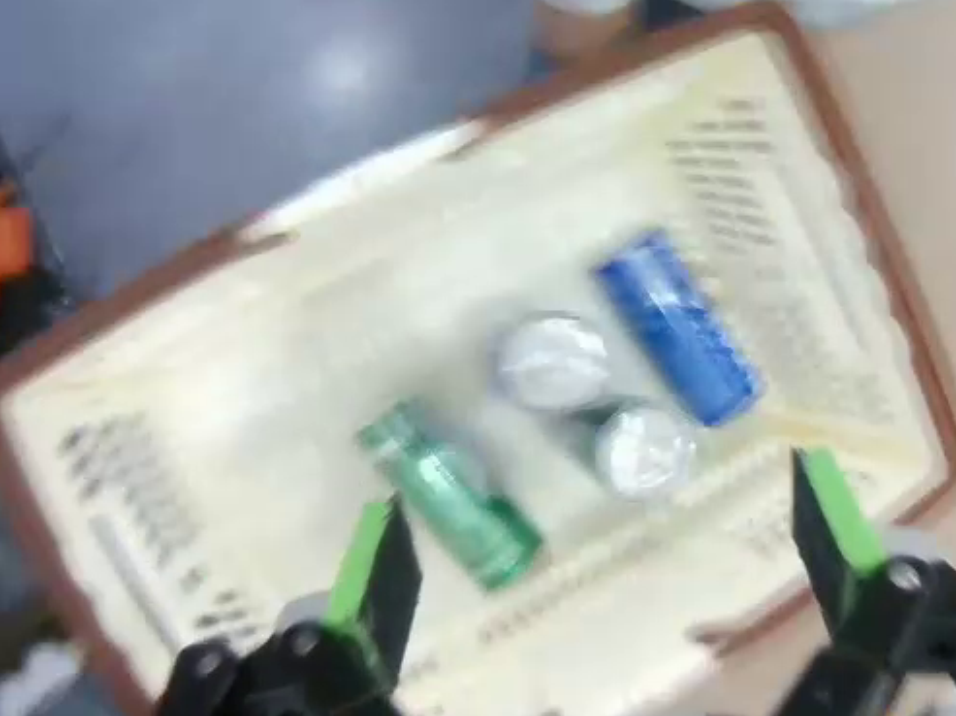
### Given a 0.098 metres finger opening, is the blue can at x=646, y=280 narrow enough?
Yes.

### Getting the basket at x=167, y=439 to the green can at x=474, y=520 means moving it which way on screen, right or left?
Right.

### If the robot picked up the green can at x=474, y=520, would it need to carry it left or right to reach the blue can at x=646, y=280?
Right.

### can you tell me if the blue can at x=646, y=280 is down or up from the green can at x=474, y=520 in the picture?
Up.

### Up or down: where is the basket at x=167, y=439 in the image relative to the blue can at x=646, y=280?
Down.

